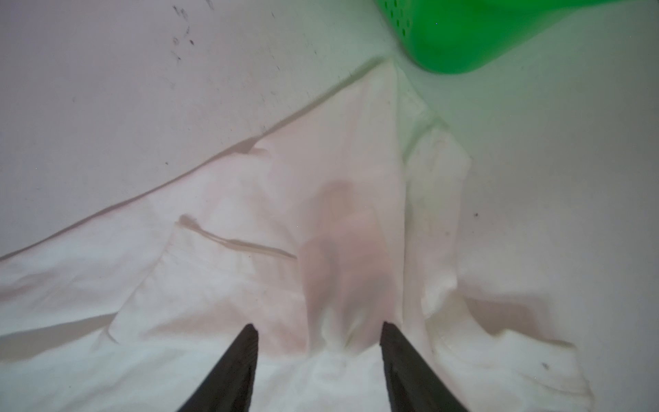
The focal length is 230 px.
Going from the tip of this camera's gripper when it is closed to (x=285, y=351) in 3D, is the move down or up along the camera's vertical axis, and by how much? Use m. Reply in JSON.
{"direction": "down", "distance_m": 0.042}

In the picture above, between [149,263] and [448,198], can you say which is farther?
[149,263]

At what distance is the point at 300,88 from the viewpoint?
175 millimetres

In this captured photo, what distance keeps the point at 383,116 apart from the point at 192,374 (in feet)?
0.70

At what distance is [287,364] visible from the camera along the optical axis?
15.5 cm

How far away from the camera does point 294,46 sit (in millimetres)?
179

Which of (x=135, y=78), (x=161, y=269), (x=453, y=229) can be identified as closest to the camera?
(x=453, y=229)

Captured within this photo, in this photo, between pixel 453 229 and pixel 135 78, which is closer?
pixel 453 229

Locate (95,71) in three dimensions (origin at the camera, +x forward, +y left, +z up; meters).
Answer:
(0.201, 0.193, 0.109)

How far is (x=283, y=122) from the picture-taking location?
174 millimetres

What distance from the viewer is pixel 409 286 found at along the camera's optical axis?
0.15 m

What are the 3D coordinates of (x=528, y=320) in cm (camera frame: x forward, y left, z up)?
(14.2, -13.0, -6.6)

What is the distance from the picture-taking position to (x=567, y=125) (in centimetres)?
14.9

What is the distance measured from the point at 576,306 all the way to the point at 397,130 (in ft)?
0.48

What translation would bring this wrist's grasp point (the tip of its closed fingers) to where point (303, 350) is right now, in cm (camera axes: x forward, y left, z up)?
(5.9, 0.9, -4.0)

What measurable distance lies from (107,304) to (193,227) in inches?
3.39

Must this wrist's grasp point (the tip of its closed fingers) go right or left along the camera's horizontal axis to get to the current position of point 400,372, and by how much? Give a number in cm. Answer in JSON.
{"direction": "right", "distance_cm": 2.8}

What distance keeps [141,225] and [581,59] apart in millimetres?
328

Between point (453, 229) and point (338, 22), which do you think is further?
point (338, 22)

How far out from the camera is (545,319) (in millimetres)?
141

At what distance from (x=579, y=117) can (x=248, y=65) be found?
0.23 m

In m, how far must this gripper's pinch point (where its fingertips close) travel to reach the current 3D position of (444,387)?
0.05

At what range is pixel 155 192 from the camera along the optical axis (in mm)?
181

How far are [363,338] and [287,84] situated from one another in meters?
0.17

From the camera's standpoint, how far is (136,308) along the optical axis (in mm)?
172

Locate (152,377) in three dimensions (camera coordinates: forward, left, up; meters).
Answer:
(0.166, 0.119, -0.116)

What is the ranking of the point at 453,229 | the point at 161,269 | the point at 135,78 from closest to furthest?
the point at 453,229 → the point at 161,269 → the point at 135,78
